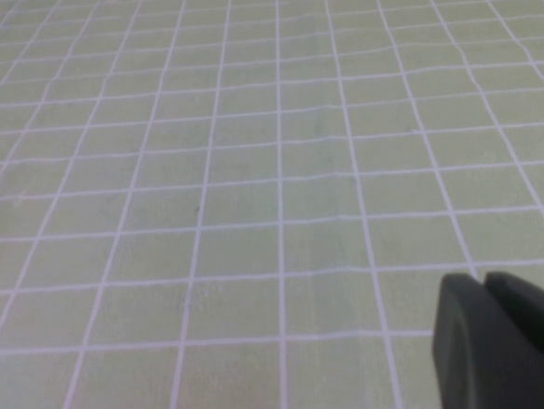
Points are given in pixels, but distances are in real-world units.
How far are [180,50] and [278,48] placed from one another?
0.309ft

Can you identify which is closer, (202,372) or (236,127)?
(202,372)

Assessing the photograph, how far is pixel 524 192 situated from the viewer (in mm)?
345

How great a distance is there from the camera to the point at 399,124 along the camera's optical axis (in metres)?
0.415

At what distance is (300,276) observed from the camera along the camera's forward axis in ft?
1.014

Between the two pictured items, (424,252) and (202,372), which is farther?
(424,252)

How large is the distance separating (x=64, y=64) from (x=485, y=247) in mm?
423

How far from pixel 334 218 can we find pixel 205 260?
82 millimetres

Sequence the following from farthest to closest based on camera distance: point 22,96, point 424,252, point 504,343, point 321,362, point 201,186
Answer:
point 22,96 → point 201,186 → point 424,252 → point 321,362 → point 504,343

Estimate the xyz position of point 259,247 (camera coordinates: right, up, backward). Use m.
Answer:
(-0.007, -0.025, -0.329)

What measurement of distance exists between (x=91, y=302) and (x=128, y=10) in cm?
42.4

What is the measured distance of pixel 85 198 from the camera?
0.381m

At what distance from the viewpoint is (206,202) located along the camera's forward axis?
365 mm

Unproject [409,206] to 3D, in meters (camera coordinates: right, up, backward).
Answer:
(0.083, -0.001, -0.345)

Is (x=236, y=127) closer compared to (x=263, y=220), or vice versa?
(x=263, y=220)

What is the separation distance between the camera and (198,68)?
0.514m

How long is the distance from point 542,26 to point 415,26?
0.110 m

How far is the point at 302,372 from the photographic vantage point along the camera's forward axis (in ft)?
0.863

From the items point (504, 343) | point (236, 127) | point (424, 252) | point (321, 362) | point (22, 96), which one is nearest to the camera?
point (504, 343)

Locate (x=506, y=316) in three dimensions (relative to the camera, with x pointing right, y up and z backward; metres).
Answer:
(0.040, -0.019, -0.097)

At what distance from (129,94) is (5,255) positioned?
196mm

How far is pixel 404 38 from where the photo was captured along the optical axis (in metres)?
0.520

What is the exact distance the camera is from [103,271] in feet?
1.066
